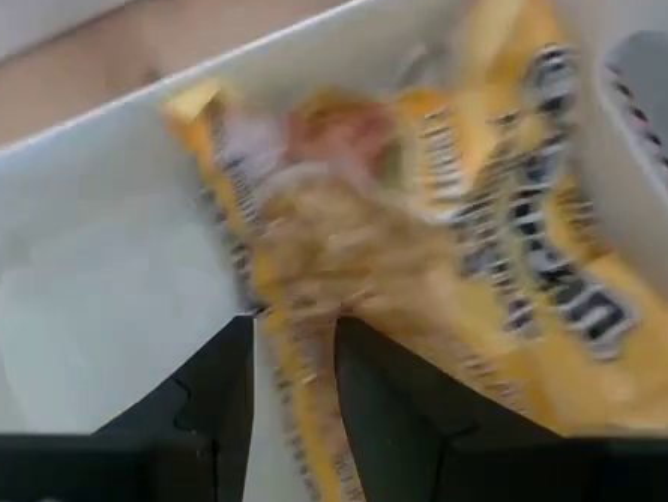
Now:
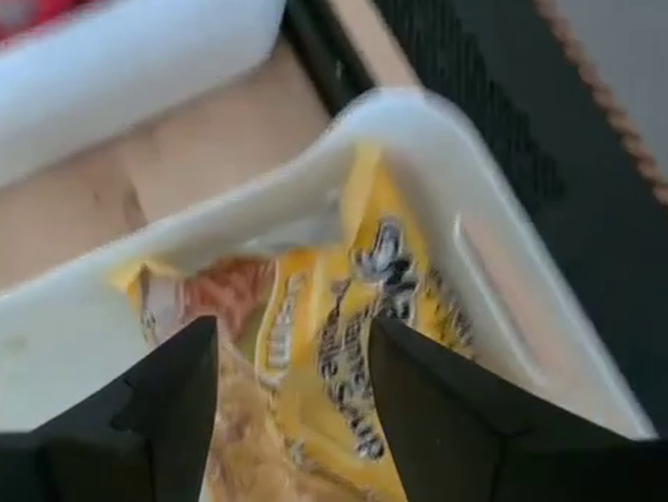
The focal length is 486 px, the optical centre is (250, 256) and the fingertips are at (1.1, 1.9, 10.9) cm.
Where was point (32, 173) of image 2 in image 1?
[21, 50]
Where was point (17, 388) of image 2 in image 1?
[23, 297]
